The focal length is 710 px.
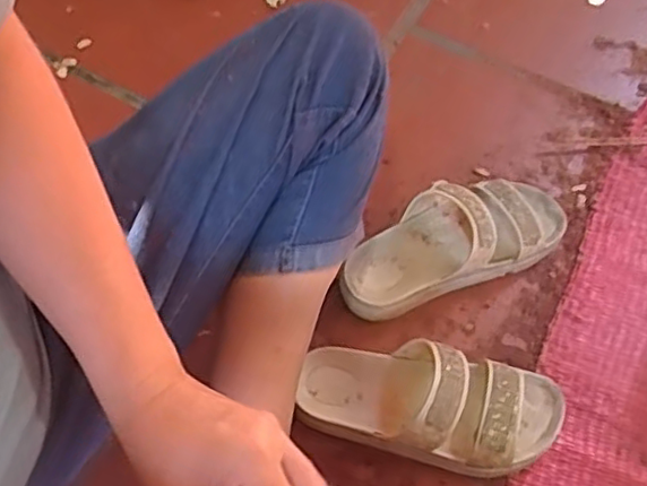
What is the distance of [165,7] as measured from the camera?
89.0 cm

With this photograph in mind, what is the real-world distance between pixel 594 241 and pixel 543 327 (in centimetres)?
11.2

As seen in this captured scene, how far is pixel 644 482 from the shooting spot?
0.586m

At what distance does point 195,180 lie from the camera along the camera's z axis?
1.557 feet

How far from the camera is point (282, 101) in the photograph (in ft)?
1.598

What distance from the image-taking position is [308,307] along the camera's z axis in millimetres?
515

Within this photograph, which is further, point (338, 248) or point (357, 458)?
point (357, 458)

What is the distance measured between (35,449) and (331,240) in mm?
243

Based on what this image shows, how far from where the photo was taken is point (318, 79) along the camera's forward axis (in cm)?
49.2

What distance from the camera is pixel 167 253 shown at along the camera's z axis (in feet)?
1.530

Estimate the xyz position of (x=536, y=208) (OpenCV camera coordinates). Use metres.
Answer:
(0.208, -0.034, 0.685)

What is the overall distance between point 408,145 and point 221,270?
341 mm

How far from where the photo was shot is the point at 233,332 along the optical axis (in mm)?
526

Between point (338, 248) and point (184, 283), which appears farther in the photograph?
point (338, 248)

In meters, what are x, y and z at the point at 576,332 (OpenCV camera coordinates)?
(0.235, 0.083, 0.651)

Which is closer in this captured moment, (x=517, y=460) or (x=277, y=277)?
(x=277, y=277)

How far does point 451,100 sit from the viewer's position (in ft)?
2.656

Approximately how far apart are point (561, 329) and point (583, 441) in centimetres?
10.3

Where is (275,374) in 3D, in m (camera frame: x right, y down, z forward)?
(-0.036, 0.098, 0.526)

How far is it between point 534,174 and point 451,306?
0.607 ft

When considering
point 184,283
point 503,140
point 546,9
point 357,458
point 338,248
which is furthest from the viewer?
point 546,9

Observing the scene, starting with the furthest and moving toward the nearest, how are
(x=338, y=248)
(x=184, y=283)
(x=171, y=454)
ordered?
(x=338, y=248) → (x=184, y=283) → (x=171, y=454)

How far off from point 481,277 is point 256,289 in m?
0.251
